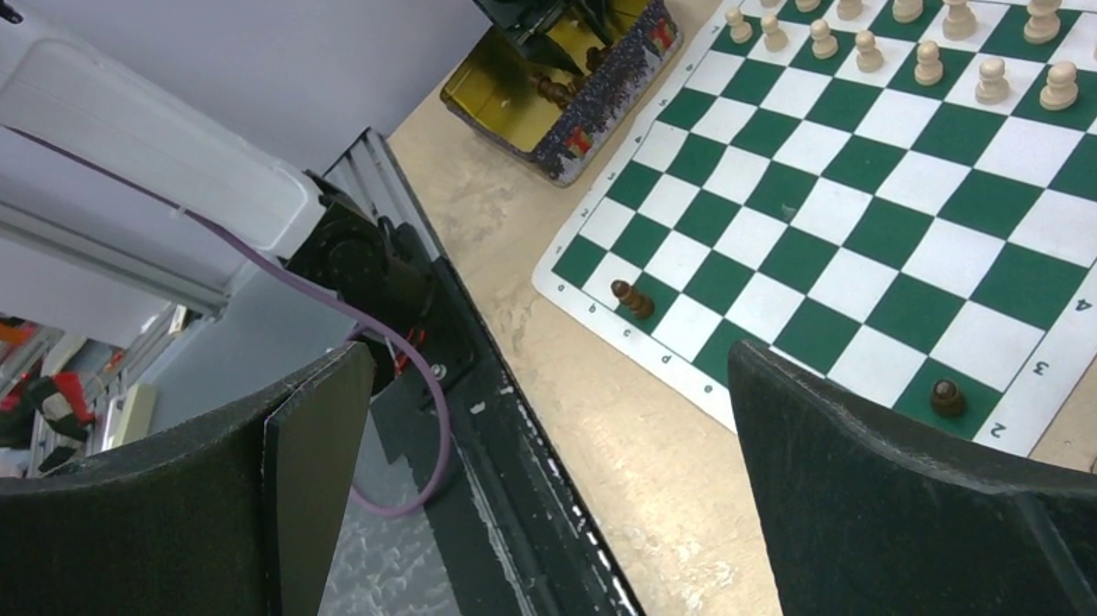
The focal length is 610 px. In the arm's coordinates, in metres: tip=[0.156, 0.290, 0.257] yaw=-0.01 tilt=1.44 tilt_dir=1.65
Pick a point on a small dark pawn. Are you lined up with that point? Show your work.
Small dark pawn: at (640, 305)
Going straight down, the gripper lands at: (801, 506)
Offset right in the picture ~ -0.077 m
Offset up in the picture ~ 0.138 m
Picture right, in the arm's axes = (cos(yaw), sin(yaw)) = (cos(-0.01), sin(-0.01)) = (1.000, -0.010)
Picture up, in the arm's axes = (-sin(yaw), cos(yaw)) = (0.010, 1.000)
Move = offset right * picture right + offset up * picture up = -0.077 * (1.000, -0.010) + 0.138 * (0.010, 1.000) = (-0.076, 0.139) m
Goal = tip + move = (0.156, 0.290) + (-0.076, 0.139) = (0.080, 0.429) m
Length of the move = sqrt((-0.076)**2 + 0.139**2) = 0.158 m
Lined up (within 0.02 m)? 0.158 >= 0.02, so no
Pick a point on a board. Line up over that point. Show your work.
Board: at (854, 218)
Going straight down, the gripper lands at: (801, 506)
Offset right in the picture ~ 0.065 m
Offset up in the picture ~ 0.163 m
Picture right, in the arm's axes = (cos(yaw), sin(yaw)) = (cos(-0.01), sin(-0.01)) = (1.000, -0.010)
Picture up, in the arm's axes = (-sin(yaw), cos(yaw)) = (0.010, 1.000)
Move = offset right * picture right + offset up * picture up = 0.065 * (1.000, -0.010) + 0.163 * (0.010, 1.000) = (0.067, 0.162) m
Goal = tip + move = (0.156, 0.290) + (0.067, 0.162) = (0.223, 0.452) m
Length of the move = sqrt(0.067**2 + 0.162**2) = 0.175 m
Lined up before moving (within 0.02 m)? 0.175 >= 0.02, so no
